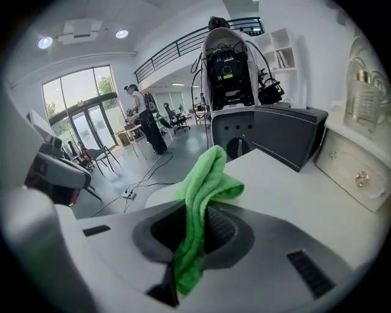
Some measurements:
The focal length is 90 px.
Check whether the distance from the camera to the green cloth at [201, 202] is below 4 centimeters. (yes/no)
No
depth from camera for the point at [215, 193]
Roughly 9.3 centimeters
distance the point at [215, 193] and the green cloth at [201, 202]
Roughly 1.8 centimeters
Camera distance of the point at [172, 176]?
Roughly 139.7 centimeters
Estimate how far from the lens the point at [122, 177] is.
Roughly 163.3 centimeters
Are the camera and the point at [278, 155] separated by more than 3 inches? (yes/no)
Yes
